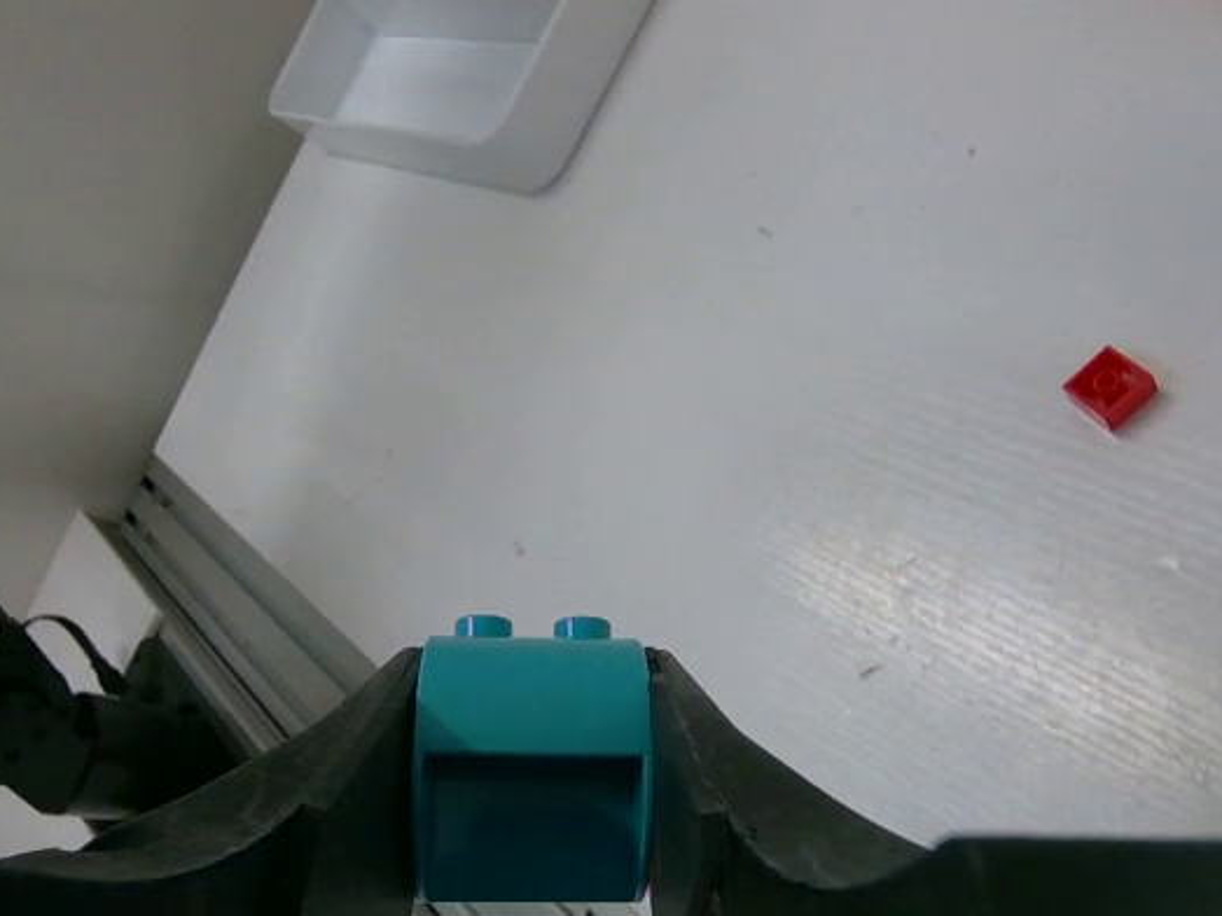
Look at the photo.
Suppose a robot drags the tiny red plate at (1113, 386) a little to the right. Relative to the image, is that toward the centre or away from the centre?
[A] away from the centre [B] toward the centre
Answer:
A
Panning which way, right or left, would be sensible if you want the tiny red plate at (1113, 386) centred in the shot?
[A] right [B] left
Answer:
A
